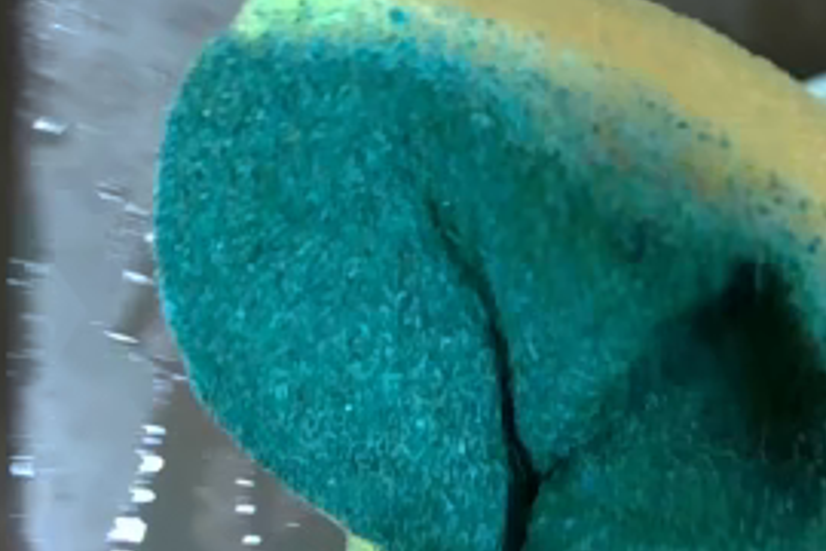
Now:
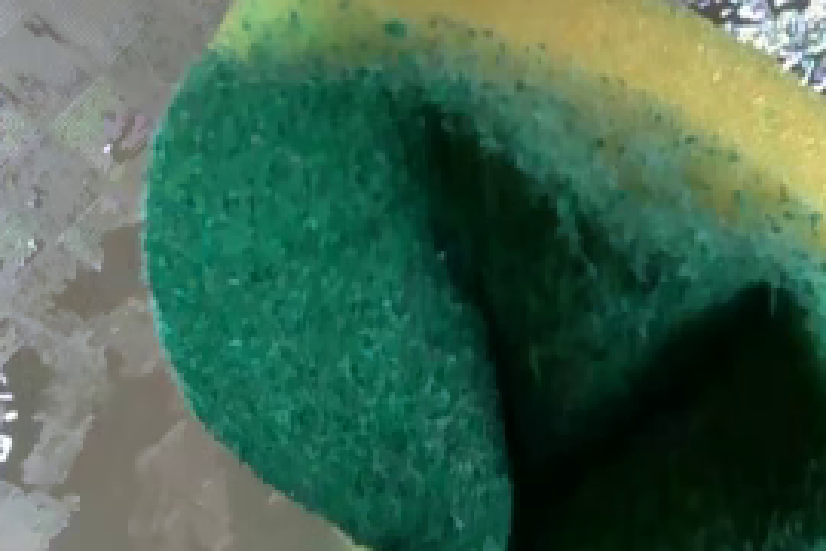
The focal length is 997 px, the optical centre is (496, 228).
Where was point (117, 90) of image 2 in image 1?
hidden
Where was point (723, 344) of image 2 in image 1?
on the gripper
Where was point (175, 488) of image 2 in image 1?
hidden
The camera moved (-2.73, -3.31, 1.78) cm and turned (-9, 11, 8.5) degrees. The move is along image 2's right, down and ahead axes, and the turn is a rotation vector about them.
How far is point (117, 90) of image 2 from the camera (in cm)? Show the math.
Match in image 1: hidden, so can't triangulate
Depth by eye ~ 14.4 cm
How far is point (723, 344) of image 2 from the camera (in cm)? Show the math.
Match in image 1: it moves with the camera, so can't triangulate
Depth by eye ~ 7.4 cm
